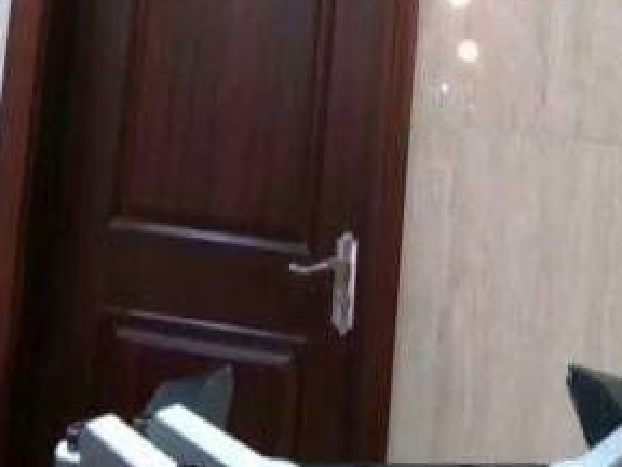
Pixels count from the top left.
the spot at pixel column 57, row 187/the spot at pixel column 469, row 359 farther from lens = the spot at pixel column 57, row 187
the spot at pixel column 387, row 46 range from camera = 1.29 meters
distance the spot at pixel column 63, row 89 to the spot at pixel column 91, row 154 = 0.12 meters
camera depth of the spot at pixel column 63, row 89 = 1.52 meters
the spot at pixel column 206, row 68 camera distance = 1.48 meters
